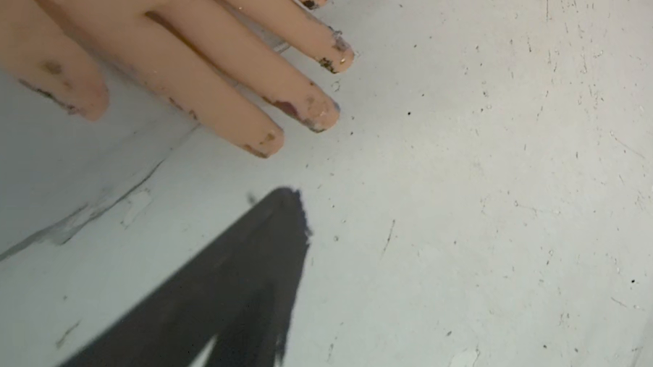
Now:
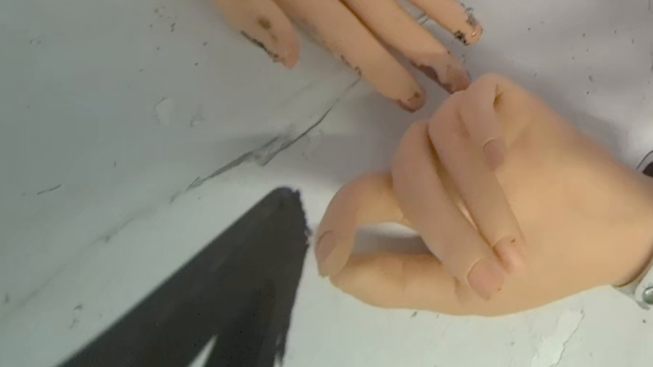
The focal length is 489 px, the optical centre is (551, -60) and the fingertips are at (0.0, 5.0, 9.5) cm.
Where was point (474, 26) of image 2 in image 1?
[343, 51]
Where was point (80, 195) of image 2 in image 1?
out of view
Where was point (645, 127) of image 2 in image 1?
[544, 141]
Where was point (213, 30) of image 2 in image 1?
out of view
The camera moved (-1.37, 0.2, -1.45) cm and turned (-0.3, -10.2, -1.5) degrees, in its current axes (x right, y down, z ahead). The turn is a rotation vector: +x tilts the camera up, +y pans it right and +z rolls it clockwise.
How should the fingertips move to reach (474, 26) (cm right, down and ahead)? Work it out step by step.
In image 1: (343, 51)
Lens distortion: small
Corrected for the turn = (343, 51) rotated by (0.3, 10.2, 1.5) degrees = (437, 38)
Parallax in x = 437 - 474 = -37 px
Pixels from centre = 437 - 551 = -114 px
Depth = (focal length * move right - pixels from centre * move ahead) / parallax = (489 * (-1.37) - (-114) * (-1.45)) / (-37) = (-669.93 - 165.3) / (-37) = -835.23 / (-37) = 22.6 cm
Right of the camera: about -3.5 cm
Down from the camera: about 3.7 cm
From the fingertips = (right, down, depth) - fingertips = (-3.5, 3.7, 22.6) - (0.0, 5.0, 9.5) = (-3.5, -1.3, 13.1) cm
Between the fingers? no
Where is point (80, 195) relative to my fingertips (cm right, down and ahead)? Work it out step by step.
In image 1: out of view, so can't triangulate
Depth: about 17.2 cm
Right of the camera: about -16.6 cm
Down from the camera: about 8.4 cm
From the fingertips = (right, down, depth) - fingertips = (-16.6, 8.4, 17.2) - (0.0, 5.0, 9.5) = (-16.6, 3.4, 7.7) cm
Between the fingers? no
